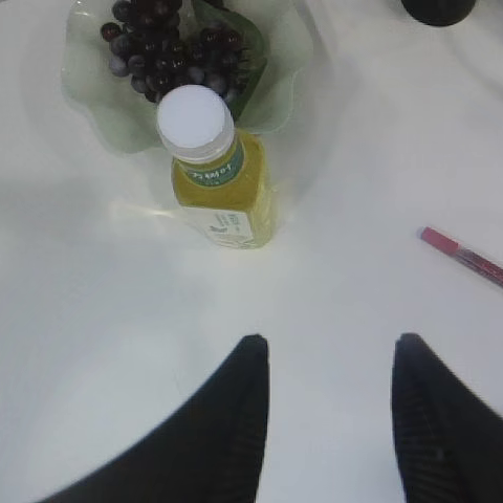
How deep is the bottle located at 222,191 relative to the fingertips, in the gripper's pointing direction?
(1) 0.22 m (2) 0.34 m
1
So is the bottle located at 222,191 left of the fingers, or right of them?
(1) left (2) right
1
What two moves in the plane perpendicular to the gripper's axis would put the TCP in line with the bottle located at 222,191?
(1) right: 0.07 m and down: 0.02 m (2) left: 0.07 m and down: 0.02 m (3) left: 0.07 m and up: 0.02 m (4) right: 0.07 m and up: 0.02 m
2
